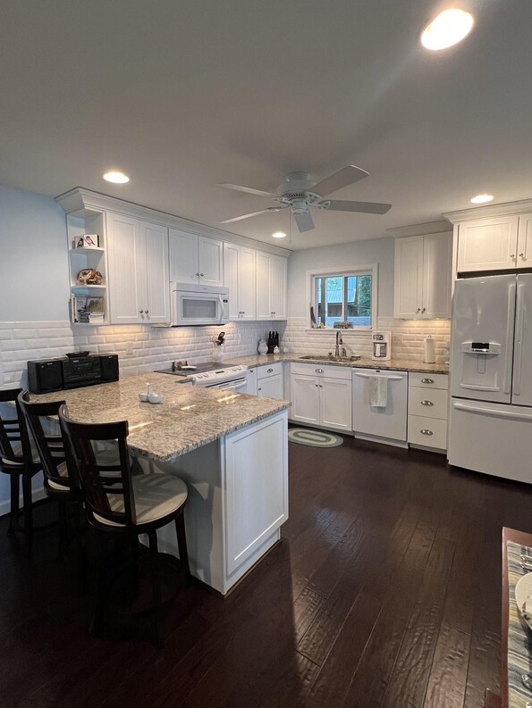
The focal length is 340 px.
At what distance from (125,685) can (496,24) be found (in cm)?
281

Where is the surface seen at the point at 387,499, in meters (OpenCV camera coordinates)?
(0.99, 1.18, 2.82)

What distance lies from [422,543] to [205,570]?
1.42m

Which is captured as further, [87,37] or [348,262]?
[348,262]

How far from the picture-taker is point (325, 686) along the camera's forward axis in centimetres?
141

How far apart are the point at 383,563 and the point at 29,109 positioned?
10.1ft

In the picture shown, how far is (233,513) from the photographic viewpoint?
1852 mm

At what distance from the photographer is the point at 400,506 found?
2717mm

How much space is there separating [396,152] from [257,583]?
2634 millimetres

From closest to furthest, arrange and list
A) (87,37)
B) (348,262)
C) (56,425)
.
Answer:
(87,37)
(56,425)
(348,262)

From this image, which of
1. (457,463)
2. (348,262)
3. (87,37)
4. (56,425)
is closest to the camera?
(87,37)

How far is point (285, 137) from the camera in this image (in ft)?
6.01

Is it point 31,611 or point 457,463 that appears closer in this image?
point 31,611

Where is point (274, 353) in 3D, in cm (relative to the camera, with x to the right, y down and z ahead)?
(12, -3, 521)

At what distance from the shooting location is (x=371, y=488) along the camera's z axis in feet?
9.80

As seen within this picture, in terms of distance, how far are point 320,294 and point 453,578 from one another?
12.5 ft

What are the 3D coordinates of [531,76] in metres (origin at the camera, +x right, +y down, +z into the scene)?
(1.09, -1.14, 1.36)

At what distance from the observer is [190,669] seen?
148 cm

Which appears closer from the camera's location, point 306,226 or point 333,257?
point 306,226

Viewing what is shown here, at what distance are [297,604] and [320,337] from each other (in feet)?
12.0

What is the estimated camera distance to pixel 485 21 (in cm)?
111

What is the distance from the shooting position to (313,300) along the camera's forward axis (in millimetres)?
5116

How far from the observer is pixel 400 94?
1.47 metres
